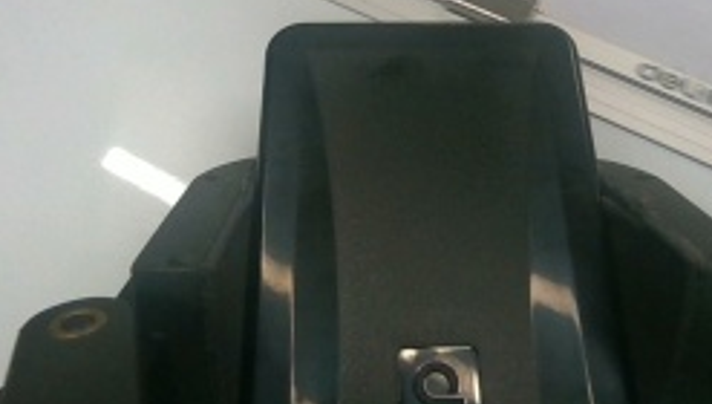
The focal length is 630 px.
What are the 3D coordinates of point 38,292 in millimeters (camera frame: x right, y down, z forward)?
(-56, 16, 113)

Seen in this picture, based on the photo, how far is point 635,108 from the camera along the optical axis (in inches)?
4.82

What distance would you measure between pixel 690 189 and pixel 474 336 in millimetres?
68

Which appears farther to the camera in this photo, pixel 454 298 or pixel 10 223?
pixel 10 223

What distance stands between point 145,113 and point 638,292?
3.85 inches

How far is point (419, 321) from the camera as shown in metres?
0.075

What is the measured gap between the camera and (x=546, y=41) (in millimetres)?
87

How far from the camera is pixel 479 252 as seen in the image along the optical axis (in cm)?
7.9

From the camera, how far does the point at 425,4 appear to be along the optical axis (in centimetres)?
13.3

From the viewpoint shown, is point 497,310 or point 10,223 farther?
point 10,223

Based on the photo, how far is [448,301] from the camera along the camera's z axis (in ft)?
0.251

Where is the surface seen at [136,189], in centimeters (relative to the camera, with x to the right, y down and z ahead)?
(-4.2, -0.2, 12.1)

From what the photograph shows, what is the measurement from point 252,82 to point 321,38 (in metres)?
0.044

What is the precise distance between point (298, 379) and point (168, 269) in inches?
0.81

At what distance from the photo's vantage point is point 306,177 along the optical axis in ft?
0.272

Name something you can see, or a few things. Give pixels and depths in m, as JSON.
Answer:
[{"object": "black eraser", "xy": [422, 246], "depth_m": 0.079}]

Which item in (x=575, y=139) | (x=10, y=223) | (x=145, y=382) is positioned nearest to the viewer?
(x=145, y=382)

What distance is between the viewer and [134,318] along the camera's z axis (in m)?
0.068
